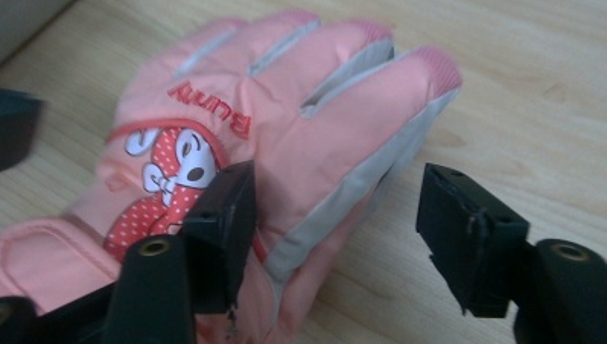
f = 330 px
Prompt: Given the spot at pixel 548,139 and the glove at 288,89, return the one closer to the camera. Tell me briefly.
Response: the glove at 288,89

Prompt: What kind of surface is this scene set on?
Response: A pale wood-grain surface.

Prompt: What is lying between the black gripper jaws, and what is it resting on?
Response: A pink and grey glove is lying on a light wood-look surface, partly between the jaws.

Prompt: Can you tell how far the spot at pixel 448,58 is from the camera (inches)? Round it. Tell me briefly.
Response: Close to 4 in.

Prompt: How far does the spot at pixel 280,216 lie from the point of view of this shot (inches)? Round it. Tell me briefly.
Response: Close to 3 in.

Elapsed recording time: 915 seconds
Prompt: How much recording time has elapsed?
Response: 915 seconds

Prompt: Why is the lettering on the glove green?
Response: It isn't green; the lettering is red.

